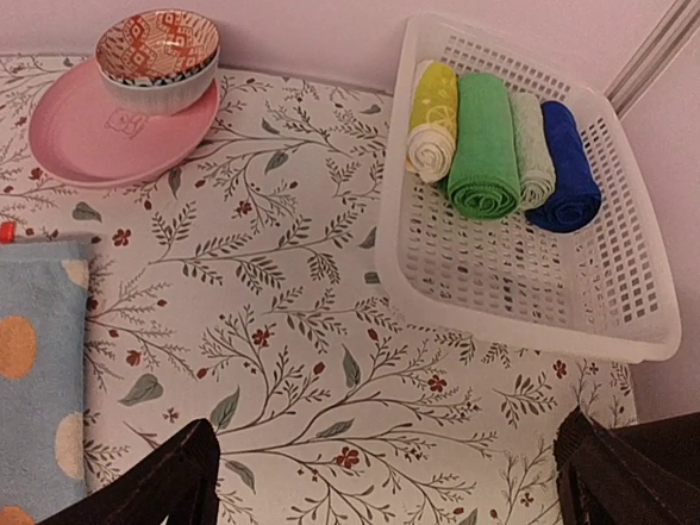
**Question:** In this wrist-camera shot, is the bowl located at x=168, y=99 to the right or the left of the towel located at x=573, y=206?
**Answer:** left

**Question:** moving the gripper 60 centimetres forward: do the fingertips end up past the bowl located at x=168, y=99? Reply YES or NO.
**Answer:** YES

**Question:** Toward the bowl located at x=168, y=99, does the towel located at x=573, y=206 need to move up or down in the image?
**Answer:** up

